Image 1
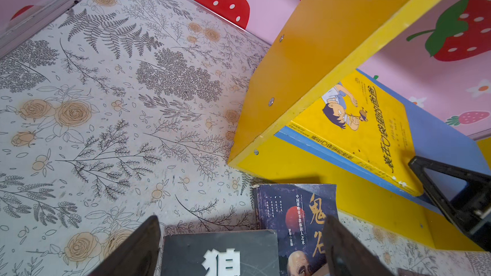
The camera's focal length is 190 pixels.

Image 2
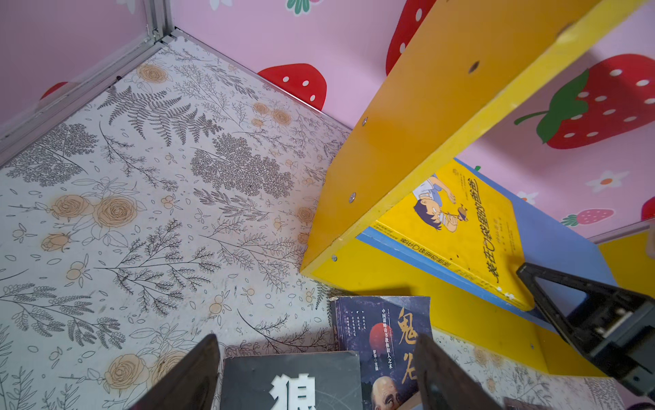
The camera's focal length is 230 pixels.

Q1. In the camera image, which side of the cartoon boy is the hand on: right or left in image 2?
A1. Left.

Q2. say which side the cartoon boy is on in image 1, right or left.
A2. Right.

